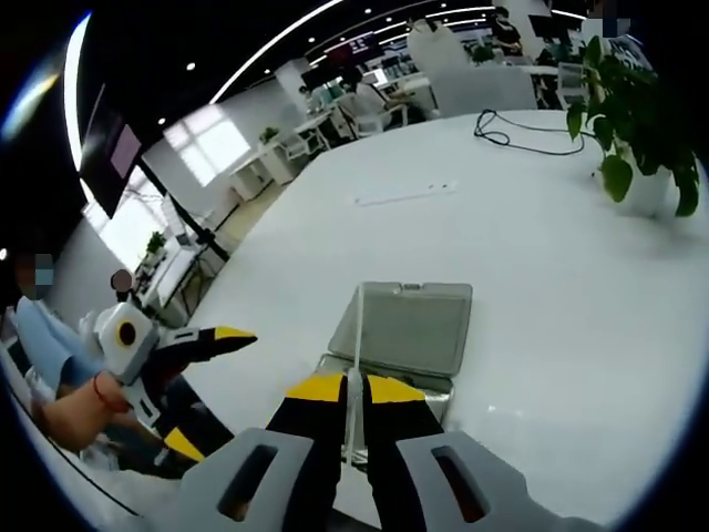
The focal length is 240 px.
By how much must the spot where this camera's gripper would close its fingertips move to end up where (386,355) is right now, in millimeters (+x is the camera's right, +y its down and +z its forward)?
(31, 35, 132)

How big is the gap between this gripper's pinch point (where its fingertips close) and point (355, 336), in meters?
0.170

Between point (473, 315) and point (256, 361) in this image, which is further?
point (256, 361)

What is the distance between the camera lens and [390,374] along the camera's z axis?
0.779ft

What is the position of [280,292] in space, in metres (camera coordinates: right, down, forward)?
(-0.158, 0.044, 0.479)

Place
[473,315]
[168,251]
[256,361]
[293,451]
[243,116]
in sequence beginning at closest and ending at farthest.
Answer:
1. [293,451]
2. [473,315]
3. [256,361]
4. [168,251]
5. [243,116]

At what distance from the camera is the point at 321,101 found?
119.17 inches

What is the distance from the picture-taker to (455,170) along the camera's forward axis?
0.485m

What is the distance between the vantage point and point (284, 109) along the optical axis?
16.092ft

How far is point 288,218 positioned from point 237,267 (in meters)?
0.227

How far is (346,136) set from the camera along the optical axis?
143.50 inches

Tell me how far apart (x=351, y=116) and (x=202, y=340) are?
2408 millimetres

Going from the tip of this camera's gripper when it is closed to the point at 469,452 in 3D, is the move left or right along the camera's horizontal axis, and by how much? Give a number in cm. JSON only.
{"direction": "right", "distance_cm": 2.8}

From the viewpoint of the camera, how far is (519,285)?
0.825 ft

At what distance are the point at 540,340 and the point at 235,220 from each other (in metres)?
4.638

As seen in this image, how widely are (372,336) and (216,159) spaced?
17.482ft

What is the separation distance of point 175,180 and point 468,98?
16.127ft

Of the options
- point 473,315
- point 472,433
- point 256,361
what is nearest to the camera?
point 472,433

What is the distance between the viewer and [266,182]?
14.458 feet

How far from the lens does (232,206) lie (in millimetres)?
4402

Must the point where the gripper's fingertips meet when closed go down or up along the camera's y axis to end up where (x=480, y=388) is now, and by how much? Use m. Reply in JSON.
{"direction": "down", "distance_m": 0.064}

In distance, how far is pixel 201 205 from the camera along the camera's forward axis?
3862 mm

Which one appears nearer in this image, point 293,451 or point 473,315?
point 293,451

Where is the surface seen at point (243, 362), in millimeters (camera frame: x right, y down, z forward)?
(-217, 177, 392)

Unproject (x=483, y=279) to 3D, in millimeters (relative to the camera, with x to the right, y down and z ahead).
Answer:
(174, 12, 285)

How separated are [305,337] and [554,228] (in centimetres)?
44.2

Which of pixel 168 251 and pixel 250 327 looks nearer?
pixel 250 327
